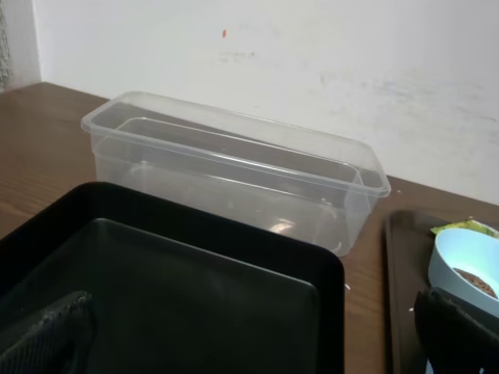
Prompt: The bowl at column 470, row 252 would fall on which page of a book spread, left or right, if the image is printed as-is?
Response: right

Prompt: To spot the brown serving tray at column 411, row 238 near the beginning of an edge-to-edge sweep of the photo, should the sweep begin at the left or right edge?
Response: right

